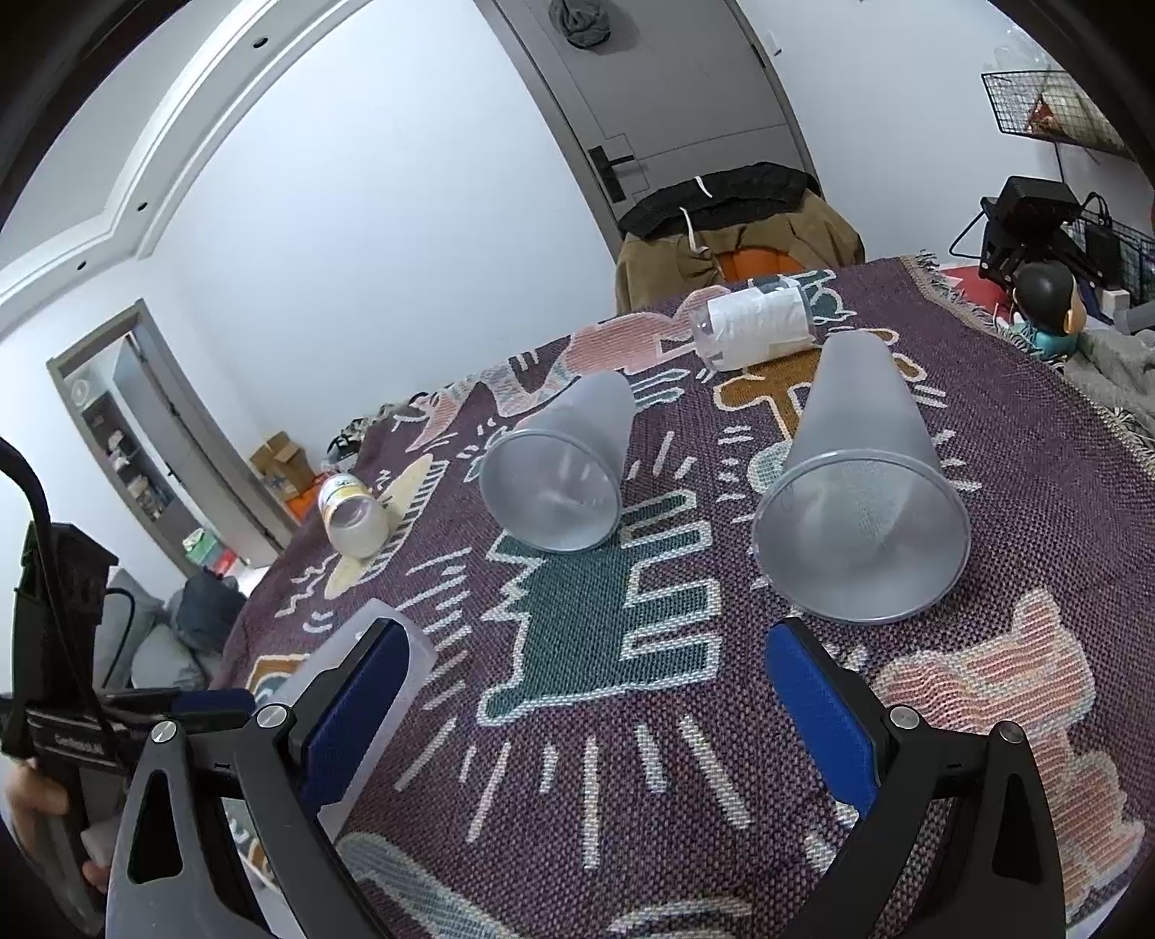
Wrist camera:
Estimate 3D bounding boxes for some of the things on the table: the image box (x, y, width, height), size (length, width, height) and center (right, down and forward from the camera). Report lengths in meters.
- translucent plastic cup: [753, 331, 217, 293], [0.165, 0.086, 0.086], [0.130, -0.018, 0.190] m

